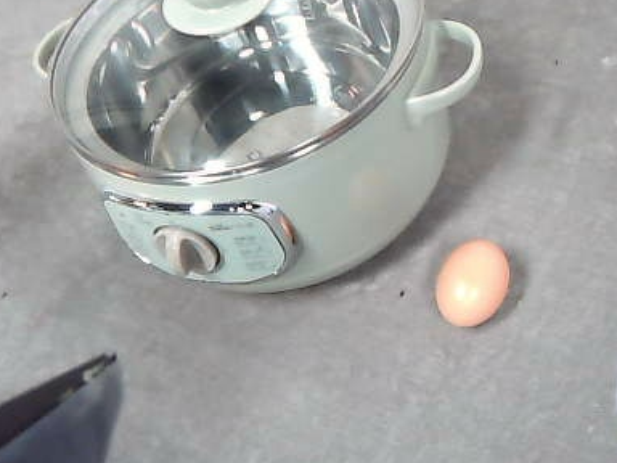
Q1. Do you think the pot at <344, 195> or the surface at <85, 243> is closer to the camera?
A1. the pot at <344, 195>

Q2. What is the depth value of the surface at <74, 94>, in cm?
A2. 48.1 cm

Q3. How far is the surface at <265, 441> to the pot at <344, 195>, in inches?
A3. 6.2 in

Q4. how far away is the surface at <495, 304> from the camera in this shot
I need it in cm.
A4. 42.9 cm

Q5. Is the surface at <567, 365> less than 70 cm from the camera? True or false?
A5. true

